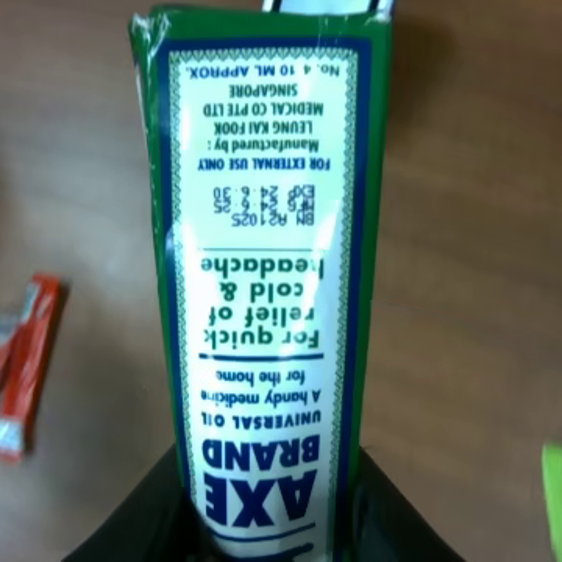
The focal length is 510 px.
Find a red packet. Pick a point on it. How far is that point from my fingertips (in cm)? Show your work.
Where the fingertips would meet: at (267, 465), depth ~ 9.5 cm
Red packet: at (11, 442), depth ~ 41.3 cm
Ahead = object depth - fingertip depth = 41.3 - 9.5 = 31.8 cm
Right of the fingertips ~ -21.0 cm
Down from the fingertips ~ 9.9 cm
Total distance = sqrt(ahead**2 + right**2 + down**2) = sqrt(31.8**2 + (-21.0)**2 + 9.9**2) = 39.4 cm
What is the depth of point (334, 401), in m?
0.070
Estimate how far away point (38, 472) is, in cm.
41.6
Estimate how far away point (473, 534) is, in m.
0.355
